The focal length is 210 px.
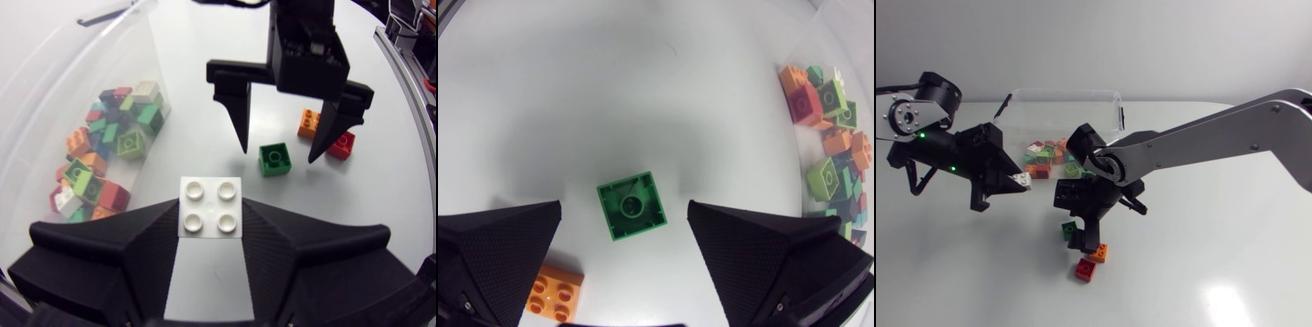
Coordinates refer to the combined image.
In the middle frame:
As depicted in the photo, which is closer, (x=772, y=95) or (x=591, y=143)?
(x=591, y=143)

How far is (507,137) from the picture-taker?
0.402 ft

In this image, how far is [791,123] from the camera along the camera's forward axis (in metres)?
0.182

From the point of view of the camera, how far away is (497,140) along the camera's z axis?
0.120m

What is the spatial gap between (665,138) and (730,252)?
0.306 feet

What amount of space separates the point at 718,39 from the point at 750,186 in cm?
15.3

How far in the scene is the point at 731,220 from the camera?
75 millimetres

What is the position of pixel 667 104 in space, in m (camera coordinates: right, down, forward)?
(0.009, -0.045, 0.154)

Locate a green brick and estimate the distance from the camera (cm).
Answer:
(633, 206), 11.6 cm

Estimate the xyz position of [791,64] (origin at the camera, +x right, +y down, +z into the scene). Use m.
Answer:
(0.152, -0.102, 0.170)

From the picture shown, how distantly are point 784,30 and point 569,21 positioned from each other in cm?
31.8

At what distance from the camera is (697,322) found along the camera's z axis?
4.83 inches

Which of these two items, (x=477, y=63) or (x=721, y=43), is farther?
(x=721, y=43)

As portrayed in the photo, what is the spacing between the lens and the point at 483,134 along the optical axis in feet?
0.388

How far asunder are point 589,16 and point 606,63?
0.071m

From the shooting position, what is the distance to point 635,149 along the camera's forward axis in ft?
0.463

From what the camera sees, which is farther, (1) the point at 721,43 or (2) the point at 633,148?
(1) the point at 721,43

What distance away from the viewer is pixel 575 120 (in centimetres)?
13.6
